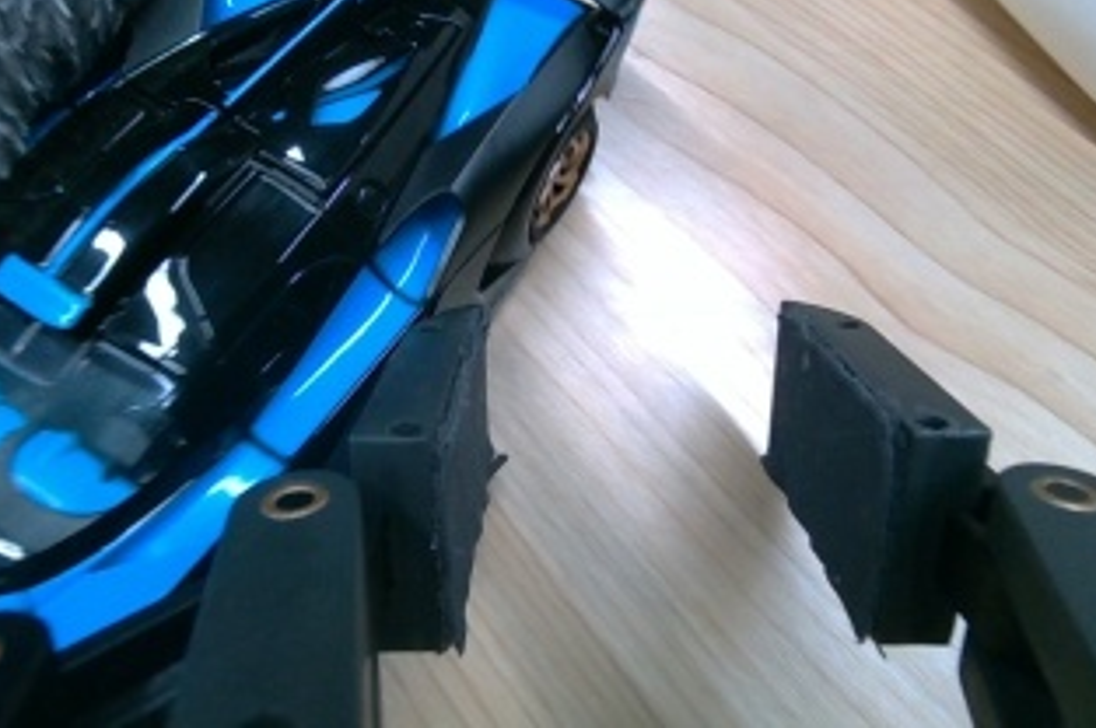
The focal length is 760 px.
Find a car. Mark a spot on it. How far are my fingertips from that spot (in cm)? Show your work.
Where the fingertips would meet: at (626, 352), depth ~ 11.2 cm
Car: at (292, 190), depth ~ 8.3 cm
Ahead = object depth - fingertip depth = 8.3 - 11.2 = -2.9 cm
Right of the fingertips ~ -3.9 cm
Down from the fingertips ~ -1.9 cm
Total distance = sqrt(ahead**2 + right**2 + down**2) = sqrt((-2.9)**2 + (-3.9)**2 + (-1.9)**2) = 5.2 cm
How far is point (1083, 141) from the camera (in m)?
0.146
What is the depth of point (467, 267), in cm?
9.2
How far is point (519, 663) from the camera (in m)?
0.099
